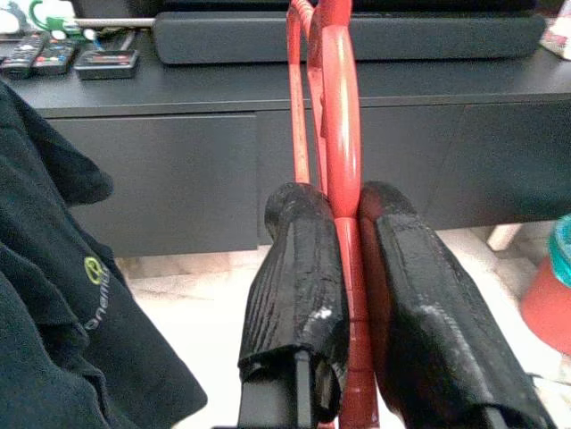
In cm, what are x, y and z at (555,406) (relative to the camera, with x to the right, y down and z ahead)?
(57.6, 41.4, 78.3)

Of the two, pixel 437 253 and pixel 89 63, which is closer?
pixel 437 253

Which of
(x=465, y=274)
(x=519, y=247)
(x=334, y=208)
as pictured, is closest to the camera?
(x=465, y=274)

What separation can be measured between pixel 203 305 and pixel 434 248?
929mm

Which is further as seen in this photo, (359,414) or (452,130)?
(452,130)

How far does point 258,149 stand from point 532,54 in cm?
68.3

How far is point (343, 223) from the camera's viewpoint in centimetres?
8.6

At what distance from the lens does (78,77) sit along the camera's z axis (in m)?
0.60

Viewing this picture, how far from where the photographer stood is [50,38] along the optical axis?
2.324 feet

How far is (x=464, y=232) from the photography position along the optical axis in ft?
3.83

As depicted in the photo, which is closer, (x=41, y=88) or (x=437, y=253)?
(x=437, y=253)

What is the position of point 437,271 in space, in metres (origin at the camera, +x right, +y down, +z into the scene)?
(0.025, 0.010, 0.060)

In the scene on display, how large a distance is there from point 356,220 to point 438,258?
0.089 feet

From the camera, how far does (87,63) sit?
607 millimetres

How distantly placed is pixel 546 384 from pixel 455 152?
58.0 centimetres

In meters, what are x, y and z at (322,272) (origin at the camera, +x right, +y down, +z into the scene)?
(0.006, 0.010, 0.061)

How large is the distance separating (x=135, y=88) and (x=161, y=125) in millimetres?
86

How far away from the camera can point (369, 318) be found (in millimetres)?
74

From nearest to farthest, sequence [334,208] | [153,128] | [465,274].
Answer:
[465,274], [334,208], [153,128]

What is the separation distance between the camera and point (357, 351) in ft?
0.24

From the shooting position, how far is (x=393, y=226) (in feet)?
0.23

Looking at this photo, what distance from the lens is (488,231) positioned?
1.17 meters

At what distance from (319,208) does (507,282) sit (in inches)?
44.97
